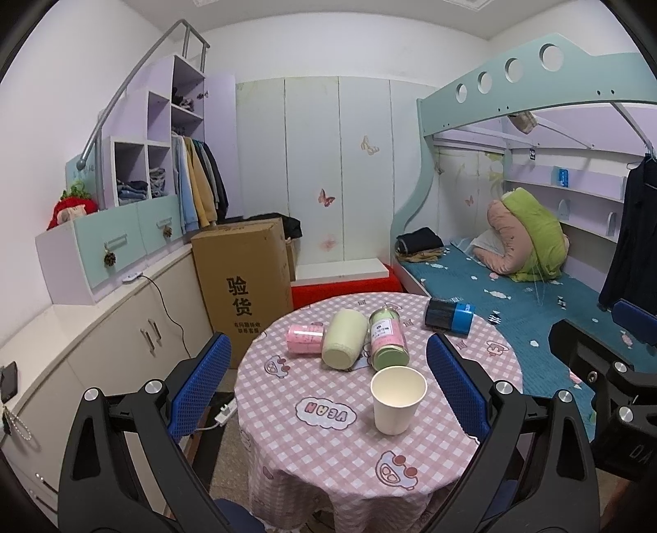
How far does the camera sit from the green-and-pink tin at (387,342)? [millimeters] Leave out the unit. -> 414
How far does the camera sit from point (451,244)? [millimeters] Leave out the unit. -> 2027
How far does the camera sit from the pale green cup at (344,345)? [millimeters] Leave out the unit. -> 426
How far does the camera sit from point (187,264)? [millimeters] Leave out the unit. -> 1134
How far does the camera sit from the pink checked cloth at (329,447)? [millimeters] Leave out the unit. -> 286
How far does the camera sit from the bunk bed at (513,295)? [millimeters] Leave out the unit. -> 1138
